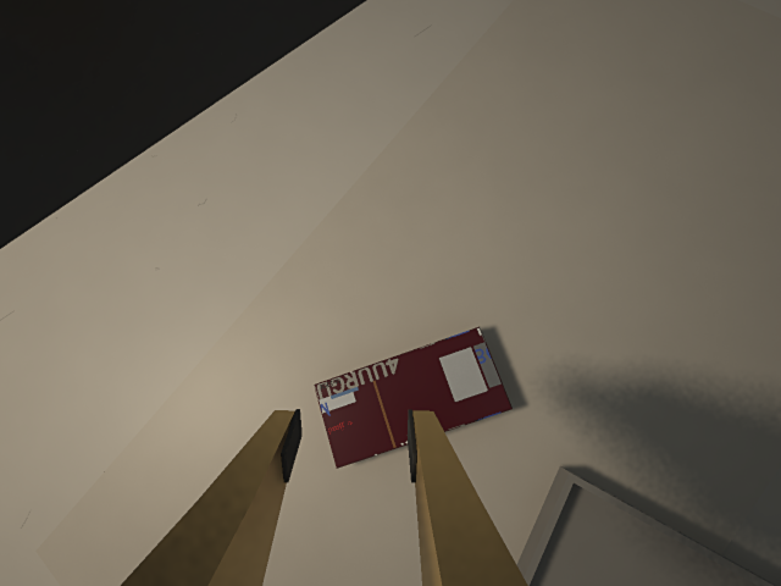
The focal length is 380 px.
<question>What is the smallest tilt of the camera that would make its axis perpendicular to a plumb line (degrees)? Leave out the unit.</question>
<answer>75</answer>
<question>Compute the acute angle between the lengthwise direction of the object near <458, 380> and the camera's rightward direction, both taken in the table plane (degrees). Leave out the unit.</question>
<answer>19</answer>
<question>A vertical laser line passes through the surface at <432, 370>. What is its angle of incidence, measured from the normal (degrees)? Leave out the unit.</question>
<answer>0</answer>
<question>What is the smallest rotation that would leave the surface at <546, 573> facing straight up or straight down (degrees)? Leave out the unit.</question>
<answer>0</answer>
